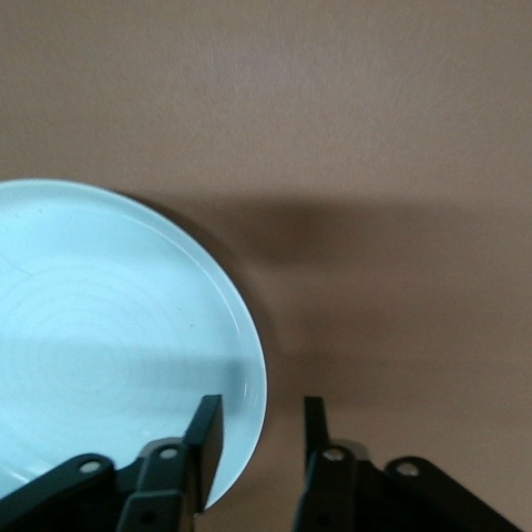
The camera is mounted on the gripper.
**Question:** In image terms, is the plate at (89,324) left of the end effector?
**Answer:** Yes

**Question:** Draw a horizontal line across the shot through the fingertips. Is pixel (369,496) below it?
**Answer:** Yes

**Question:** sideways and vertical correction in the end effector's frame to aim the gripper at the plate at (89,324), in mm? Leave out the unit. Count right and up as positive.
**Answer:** (-88, 27)

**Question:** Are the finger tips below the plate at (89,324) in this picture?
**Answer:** Yes

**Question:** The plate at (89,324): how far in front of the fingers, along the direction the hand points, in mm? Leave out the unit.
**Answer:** 47

